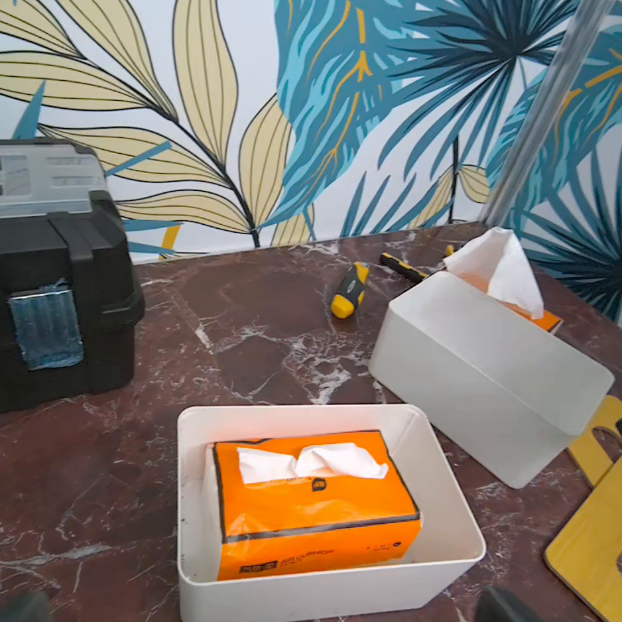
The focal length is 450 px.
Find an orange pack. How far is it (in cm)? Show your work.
Position in the image: (339, 520)
Edges: (220, 511), (411, 496)
Size in the image = sqrt((411 - 220)^2 + (511 - 496)^2) = 192 px
Physical size: about 14.7 cm
Depth = focal length * physical size / size in the image = 450 * 14.7 / 192 = 34.5 cm
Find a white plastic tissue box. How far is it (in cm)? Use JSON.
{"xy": [436, 363], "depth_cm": 46.8}
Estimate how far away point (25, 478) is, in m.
0.395
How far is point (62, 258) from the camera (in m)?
0.351
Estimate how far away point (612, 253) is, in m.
0.760
